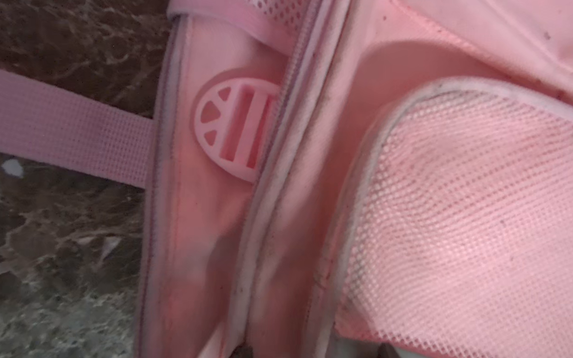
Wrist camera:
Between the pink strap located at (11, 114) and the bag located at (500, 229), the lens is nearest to the bag.
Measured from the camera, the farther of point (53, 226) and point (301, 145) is point (53, 226).
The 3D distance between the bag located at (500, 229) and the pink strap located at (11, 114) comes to 0.176 m.
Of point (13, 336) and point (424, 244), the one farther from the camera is point (13, 336).
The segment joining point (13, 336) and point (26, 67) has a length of 0.095 m.
